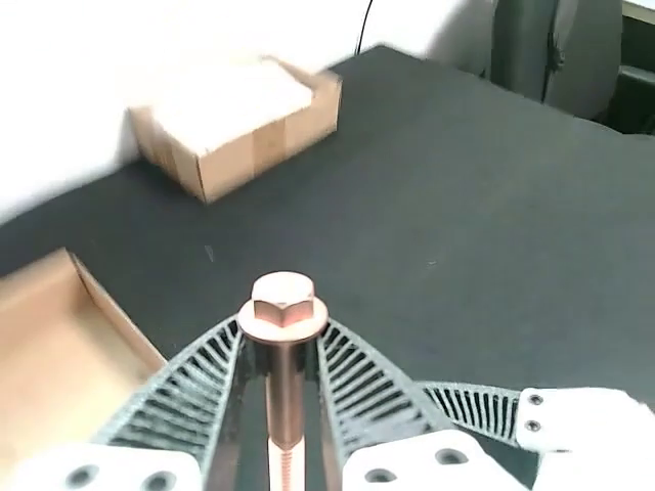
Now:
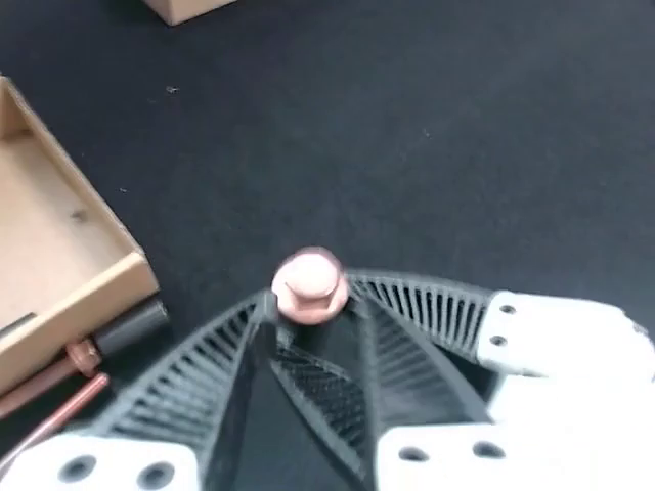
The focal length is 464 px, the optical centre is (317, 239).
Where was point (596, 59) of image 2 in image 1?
[603, 242]
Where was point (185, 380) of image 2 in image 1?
on the gripper
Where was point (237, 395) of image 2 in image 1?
on the gripper
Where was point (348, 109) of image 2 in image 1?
[389, 289]
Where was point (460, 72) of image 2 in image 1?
[482, 255]
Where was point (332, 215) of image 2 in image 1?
hidden
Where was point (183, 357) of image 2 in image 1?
on the gripper
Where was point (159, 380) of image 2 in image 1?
on the gripper
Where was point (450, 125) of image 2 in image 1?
[480, 301]
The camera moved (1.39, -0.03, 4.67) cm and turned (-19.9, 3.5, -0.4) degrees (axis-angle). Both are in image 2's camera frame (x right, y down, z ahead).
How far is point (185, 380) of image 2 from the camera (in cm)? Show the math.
In image 1: it moves with the camera, so can't triangulate
Estimated depth ≈ 9.6 cm
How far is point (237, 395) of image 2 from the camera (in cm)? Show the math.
In image 1: it moves with the camera, so can't triangulate
Estimated depth ≈ 10.0 cm
